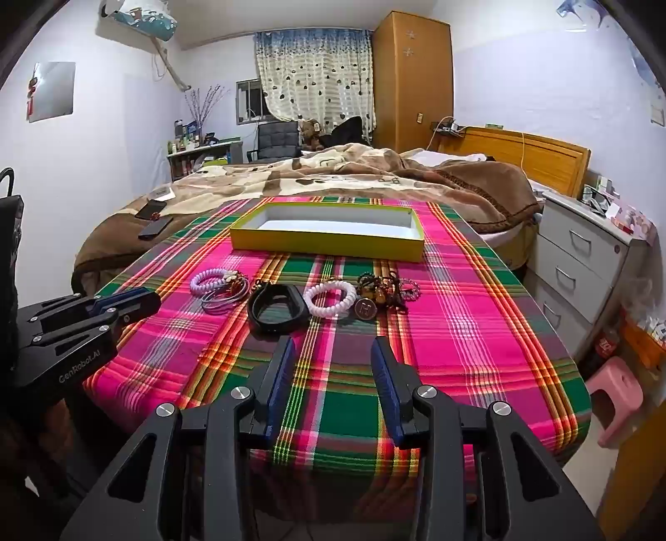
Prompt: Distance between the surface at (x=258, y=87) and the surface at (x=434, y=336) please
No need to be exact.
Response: ~3.09 metres

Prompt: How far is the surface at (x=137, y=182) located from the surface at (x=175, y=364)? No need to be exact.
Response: Roughly 2.27 metres in a straight line.

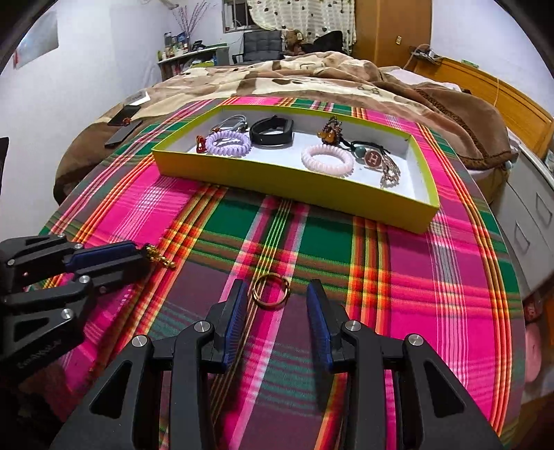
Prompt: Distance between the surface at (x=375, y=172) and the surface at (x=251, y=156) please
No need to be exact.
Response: ~0.14 metres

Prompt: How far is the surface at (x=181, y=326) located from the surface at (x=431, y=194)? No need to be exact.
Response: Roughly 0.21 metres in a straight line.

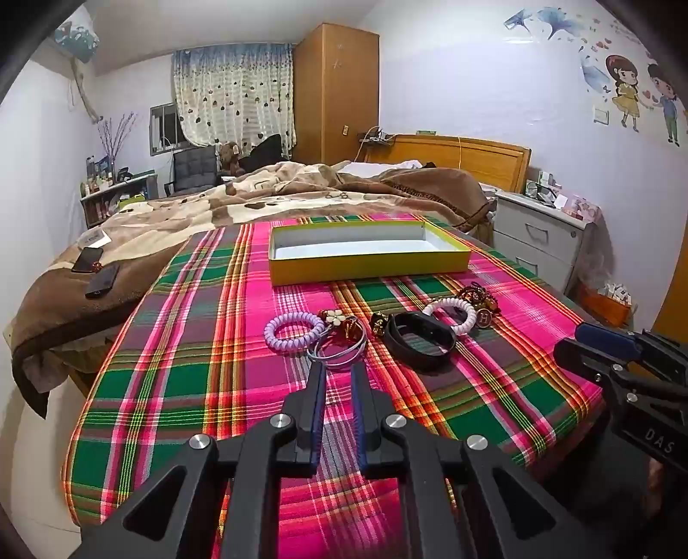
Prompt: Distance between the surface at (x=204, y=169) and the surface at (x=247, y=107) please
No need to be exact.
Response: ~0.80 metres

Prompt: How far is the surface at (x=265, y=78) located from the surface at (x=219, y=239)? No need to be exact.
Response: Roughly 2.70 metres in a straight line.

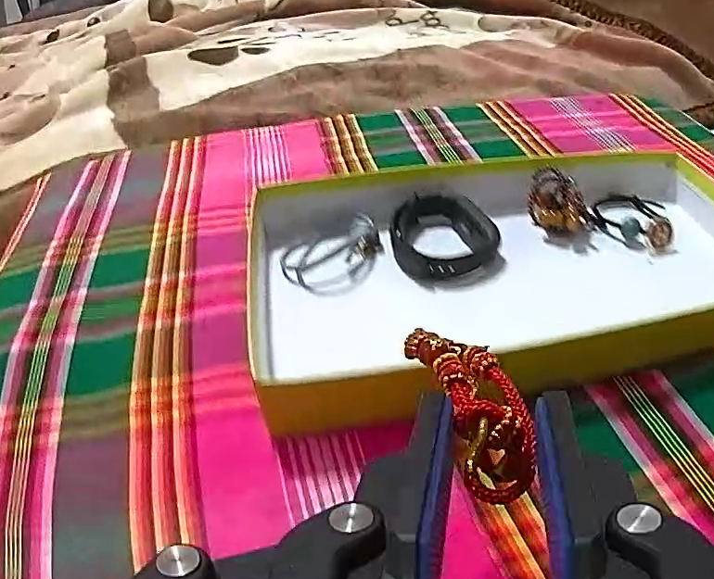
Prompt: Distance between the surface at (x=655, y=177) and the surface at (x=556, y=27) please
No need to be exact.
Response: ~0.71 metres

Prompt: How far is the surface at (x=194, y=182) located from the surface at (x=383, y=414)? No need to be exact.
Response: Roughly 0.25 metres in a straight line.

